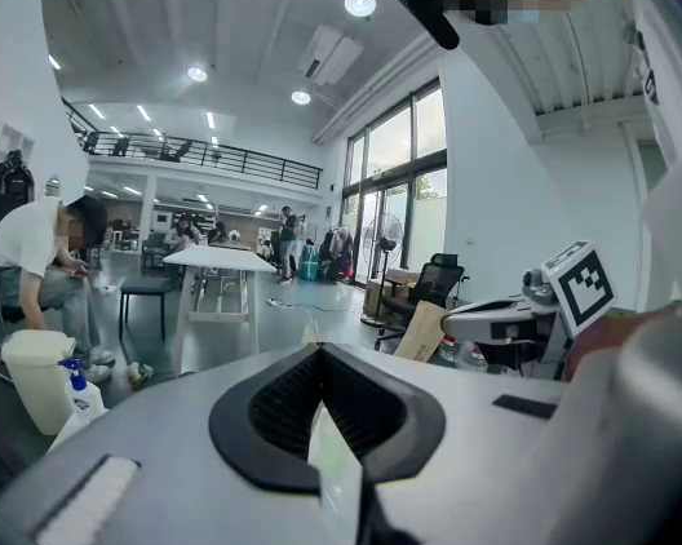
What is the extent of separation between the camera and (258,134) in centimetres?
464.4

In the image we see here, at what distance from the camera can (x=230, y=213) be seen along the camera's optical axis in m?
6.053

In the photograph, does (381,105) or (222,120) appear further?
(222,120)

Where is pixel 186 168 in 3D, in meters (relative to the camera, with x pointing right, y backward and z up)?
(-4.112, -3.805, 2.738)

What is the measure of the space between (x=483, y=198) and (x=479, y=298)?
1220 millimetres

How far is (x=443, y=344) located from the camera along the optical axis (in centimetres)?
176.5

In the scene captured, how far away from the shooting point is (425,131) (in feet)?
9.799

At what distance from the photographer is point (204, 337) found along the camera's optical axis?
1415 millimetres

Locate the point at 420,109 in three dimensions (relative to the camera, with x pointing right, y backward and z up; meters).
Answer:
(1.695, -3.014, 3.167)

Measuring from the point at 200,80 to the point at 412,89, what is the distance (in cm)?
540.9

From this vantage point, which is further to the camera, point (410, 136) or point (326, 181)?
point (326, 181)

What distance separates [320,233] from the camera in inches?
223.28

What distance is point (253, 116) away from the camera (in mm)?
4311

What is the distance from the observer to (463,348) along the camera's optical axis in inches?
61.81

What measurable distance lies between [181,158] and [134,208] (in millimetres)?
2177

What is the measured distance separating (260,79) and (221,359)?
20.882 feet

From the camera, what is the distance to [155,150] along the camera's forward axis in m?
3.448

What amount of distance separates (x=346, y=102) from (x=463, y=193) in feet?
12.019

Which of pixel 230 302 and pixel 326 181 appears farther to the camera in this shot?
pixel 326 181

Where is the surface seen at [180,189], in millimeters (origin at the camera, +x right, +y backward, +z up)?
(-5085, -4604, 2569)

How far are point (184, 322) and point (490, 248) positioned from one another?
9.576ft
